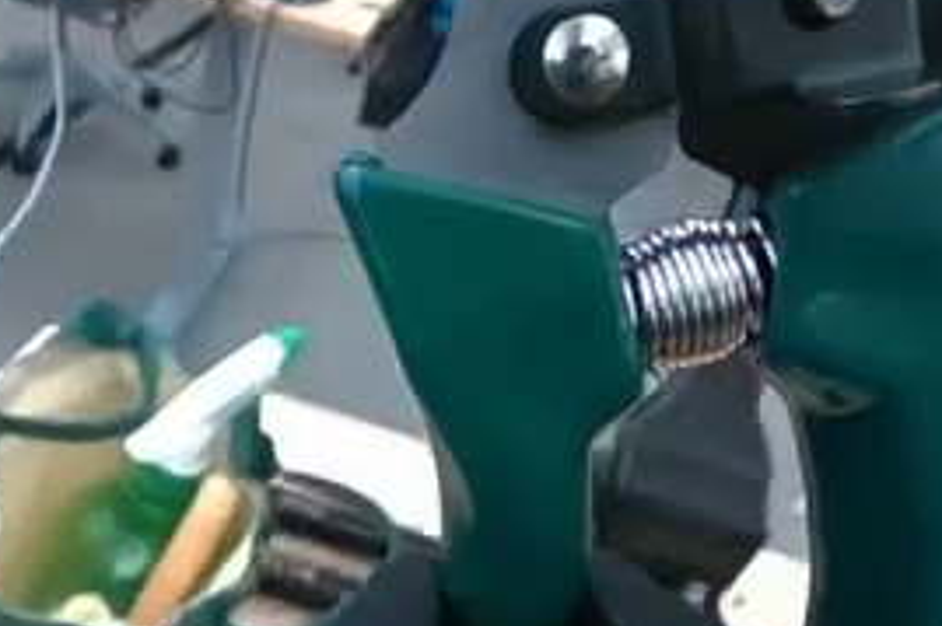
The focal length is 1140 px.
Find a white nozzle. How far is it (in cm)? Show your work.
Pixel: (173, 442)
Edges: (155, 463), (303, 334)
Span in the image = sqrt((303 - 155)^2 + (463 - 334)^2) = 196 px
Real span ≈ 8.9 cm
Depth = focal length * real span / span in the image = 1140 * 8.9 / 196 = 51.8 cm
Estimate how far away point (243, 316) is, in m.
2.50
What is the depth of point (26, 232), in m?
2.57
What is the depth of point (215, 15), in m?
1.74
